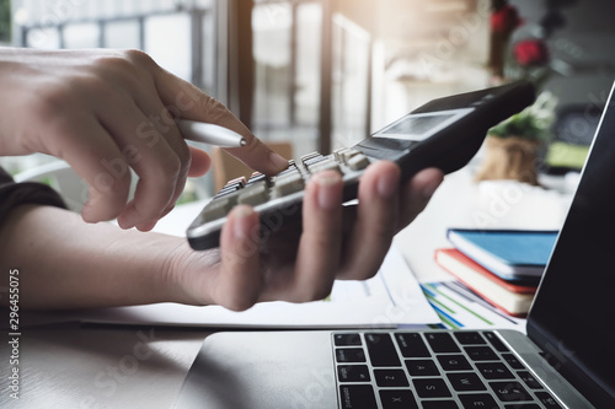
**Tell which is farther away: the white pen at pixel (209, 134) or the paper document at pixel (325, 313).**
paper document

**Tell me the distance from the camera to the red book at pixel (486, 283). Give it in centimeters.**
49

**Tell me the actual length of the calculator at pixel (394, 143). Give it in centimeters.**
19

